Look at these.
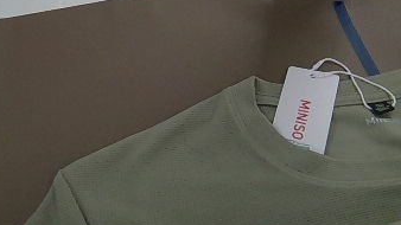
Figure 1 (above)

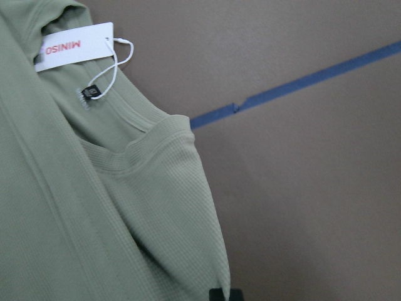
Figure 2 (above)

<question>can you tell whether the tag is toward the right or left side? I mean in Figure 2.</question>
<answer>Left.</answer>
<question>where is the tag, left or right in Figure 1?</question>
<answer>Right.</answer>
